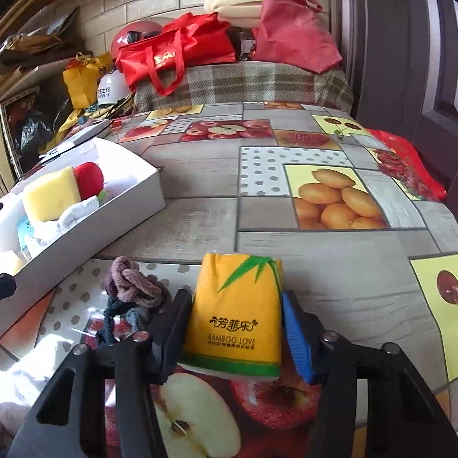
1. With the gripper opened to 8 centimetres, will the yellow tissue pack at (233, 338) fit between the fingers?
Yep
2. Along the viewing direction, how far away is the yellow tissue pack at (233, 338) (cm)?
9.3
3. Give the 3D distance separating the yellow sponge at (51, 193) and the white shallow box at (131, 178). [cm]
10.7
